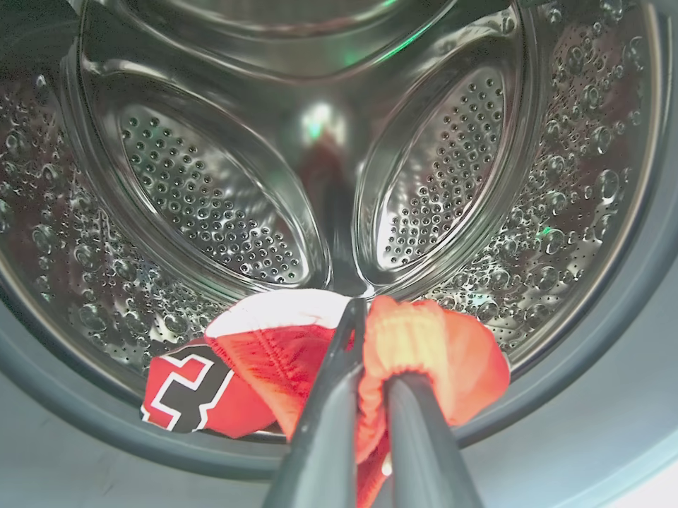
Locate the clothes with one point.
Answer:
(252, 374)

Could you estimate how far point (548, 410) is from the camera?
15.8 cm

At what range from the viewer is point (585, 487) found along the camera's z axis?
12.9 cm

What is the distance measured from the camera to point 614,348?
147 mm

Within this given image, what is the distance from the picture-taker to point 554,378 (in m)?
0.165

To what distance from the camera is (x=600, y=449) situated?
0.133 meters
